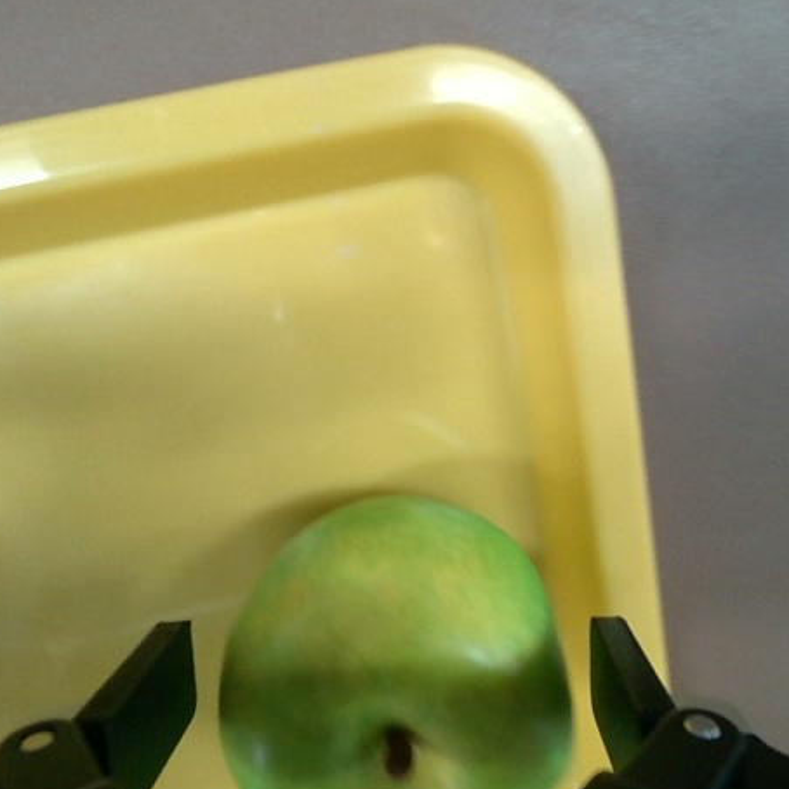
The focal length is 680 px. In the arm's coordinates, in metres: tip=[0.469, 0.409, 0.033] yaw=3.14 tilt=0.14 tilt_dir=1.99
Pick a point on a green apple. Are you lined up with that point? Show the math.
Green apple: at (395, 663)
Spot straight below the gripper: (392, 631)
Gap right in the picture ≈ 0.001 m
Gap up in the picture ≈ 0.015 m, ignoring height (the point only appears below the landing spot because of the viewpoint)
Picture right, in the arm's axes = (cos(yaw), sin(yaw)) = (cos(3.14), sin(3.14)) = (-1.000, 0.002)
Picture up, in the arm's axes = (-sin(yaw), cos(yaw)) = (-0.002, -1.000)
Move = gap right × picture right + gap up × picture up = 0.001 × (-1.000, 0.002) + 0.015 × (-0.002, -1.000) = (-0.001, -0.015) m
New position = tip + move = (0.469, 0.409) + (-0.001, -0.015) = (0.468, 0.394) m
Length of the move = √((-0.001)² + (-0.015)²) = 0.015 m
Lined up (within 0.02 m)? 0.015 < 0.02, so yes
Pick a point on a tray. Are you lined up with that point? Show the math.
Tray: at (186, 322)
Spot straight below the gripper: (392, 631)
Gap right in the picture ≈ -0.051 m
Gap up in the picture ≈ 0.073 m
Picture right, in the arm's axes = (cos(yaw), sin(yaw)) = (cos(3.14), sin(3.14)) = (-1.000, 0.002)
Picture up, in the arm's axes = (-sin(yaw), cos(yaw)) = (-0.002, -1.000)
Move = gap right × picture right + gap up × picture up = -0.051 × (-1.000, 0.002) + 0.073 × (-0.002, -1.000) = (0.051, -0.073) m
New position = tip + move = (0.469, 0.409) + (0.051, -0.073) = (0.520, 0.336) m
Length of the move = √(0.051² + (-0.073)²) = 0.089 m
Lined up (within 0.02 m)? 0.089 ≥ 0.02, so no
